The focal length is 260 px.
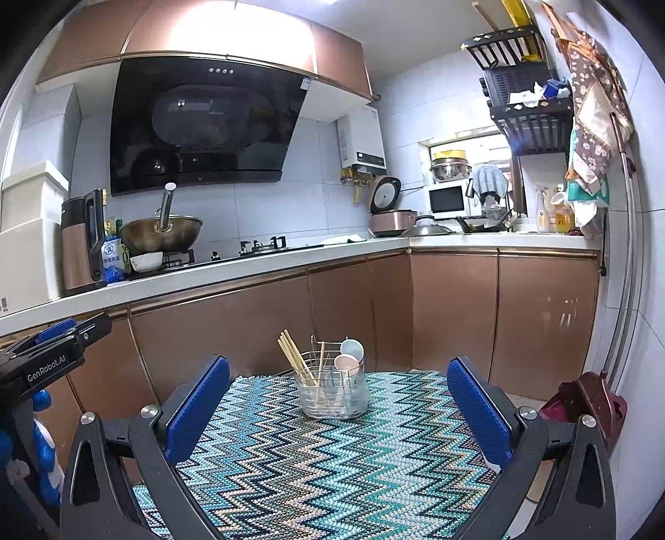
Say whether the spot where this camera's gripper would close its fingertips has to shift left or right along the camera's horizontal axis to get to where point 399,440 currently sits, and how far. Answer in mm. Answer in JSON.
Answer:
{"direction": "right", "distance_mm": 113}

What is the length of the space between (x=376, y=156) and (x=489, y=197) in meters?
0.845

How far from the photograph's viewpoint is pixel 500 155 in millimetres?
1248

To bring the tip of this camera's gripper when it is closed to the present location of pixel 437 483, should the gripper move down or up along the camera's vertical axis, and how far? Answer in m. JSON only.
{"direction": "down", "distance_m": 0.274}

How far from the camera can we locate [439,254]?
1098 millimetres

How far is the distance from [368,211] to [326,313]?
1.127m

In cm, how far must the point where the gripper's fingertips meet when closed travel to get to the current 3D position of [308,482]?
35.3

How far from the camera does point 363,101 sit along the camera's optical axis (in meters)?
1.237

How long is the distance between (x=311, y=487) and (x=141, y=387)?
1.671 ft

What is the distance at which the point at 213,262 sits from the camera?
2.334 feet

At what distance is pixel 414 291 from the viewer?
1241 millimetres

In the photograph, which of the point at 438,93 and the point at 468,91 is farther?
the point at 438,93

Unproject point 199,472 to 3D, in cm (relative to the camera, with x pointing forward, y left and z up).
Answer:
(32.2, 25.5, -35.0)

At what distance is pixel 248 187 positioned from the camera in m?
1.225

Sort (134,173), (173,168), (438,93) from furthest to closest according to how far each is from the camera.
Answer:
(438,93) → (173,168) → (134,173)

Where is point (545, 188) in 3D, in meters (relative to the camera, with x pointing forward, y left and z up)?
(1.005, -1.154, 0.524)

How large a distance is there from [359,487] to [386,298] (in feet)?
2.859

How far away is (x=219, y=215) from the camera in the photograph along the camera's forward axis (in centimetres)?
113.8

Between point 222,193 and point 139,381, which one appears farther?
point 222,193

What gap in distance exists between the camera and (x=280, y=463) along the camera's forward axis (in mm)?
369

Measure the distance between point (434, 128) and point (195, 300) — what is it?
1767mm

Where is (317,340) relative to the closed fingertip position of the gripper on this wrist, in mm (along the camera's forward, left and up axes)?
(752, 75, -165)

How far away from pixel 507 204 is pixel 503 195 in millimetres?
73

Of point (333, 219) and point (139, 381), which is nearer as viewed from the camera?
point (139, 381)

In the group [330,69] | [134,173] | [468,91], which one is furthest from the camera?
[468,91]

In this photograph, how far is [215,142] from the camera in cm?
84.7

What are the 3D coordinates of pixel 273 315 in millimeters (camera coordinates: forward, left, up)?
(762, 197, -98)
